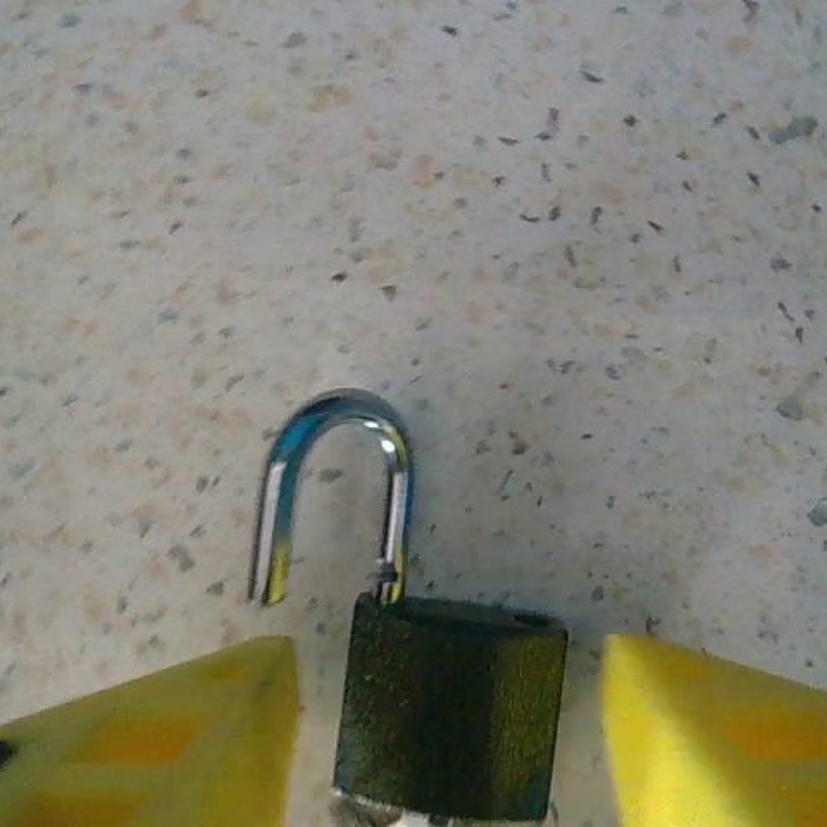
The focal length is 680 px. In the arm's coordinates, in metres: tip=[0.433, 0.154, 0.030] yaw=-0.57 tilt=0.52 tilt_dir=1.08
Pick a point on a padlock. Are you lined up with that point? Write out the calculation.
Padlock: at (450, 698)
Where the gripper would land: (450, 666)
Offset right in the picture ≈ -0.001 m
Offset up in the picture ≈ -0.004 m
Picture right, in the arm's axes = (cos(yaw), sin(yaw)) = (cos(-0.57), sin(-0.57)) = (0.842, -0.540)
Picture up, in the arm's axes = (-sin(yaw), cos(yaw)) = (0.540, 0.842)
Move = offset right × picture right + offset up × picture up = -0.001 × (0.842, -0.540) + (-0.004) × (0.540, 0.842) = (-0.003, -0.003) m
Goal = tip + move = (0.433, 0.154) + (-0.003, -0.003) = (0.430, 0.151) m
Distance to move = √((-0.003)² + (-0.003)²) = 0.004 m
Lined up (within 0.02 m)? 0.004 < 0.02, so yes
